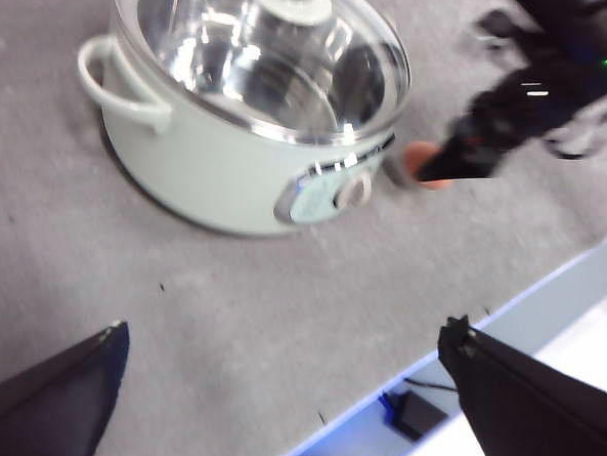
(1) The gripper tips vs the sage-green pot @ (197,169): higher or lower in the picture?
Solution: lower
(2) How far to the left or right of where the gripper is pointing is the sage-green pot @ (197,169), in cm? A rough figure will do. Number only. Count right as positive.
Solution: -6
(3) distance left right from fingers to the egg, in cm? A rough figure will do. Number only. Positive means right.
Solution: +14
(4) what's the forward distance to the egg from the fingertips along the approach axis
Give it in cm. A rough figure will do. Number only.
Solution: 37
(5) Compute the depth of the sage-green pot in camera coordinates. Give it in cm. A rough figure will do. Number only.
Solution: 33
